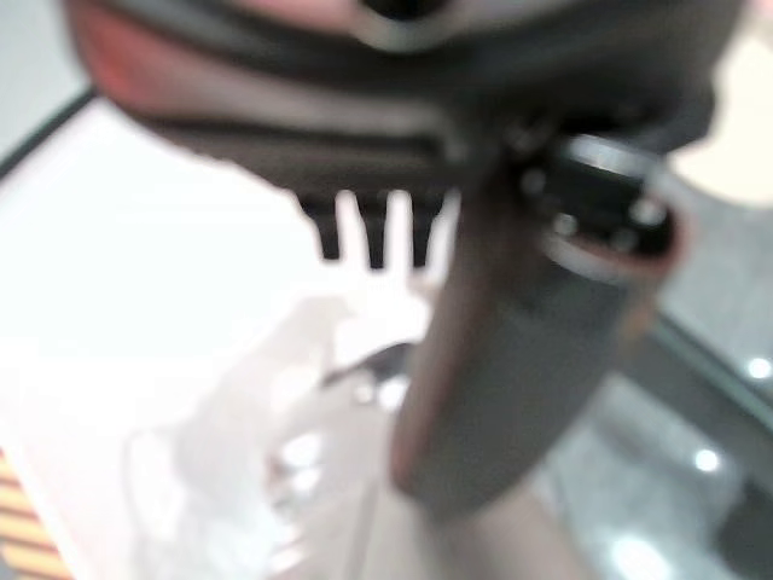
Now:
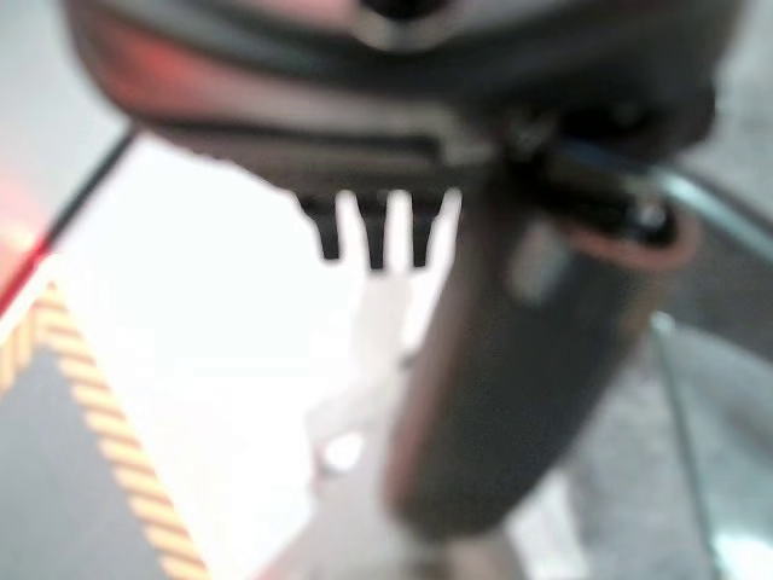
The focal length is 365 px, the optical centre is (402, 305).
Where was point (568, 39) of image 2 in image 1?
on the gripper
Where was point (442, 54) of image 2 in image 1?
on the gripper
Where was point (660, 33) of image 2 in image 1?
on the gripper
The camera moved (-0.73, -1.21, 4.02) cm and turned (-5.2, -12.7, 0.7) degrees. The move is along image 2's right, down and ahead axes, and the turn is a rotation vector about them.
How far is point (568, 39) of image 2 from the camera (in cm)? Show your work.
In image 1: it moves with the camera, so can't triangulate
Depth by eye ≈ 3.8 cm
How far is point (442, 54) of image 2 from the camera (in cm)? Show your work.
In image 1: it moves with the camera, so can't triangulate
Depth by eye ≈ 4.0 cm
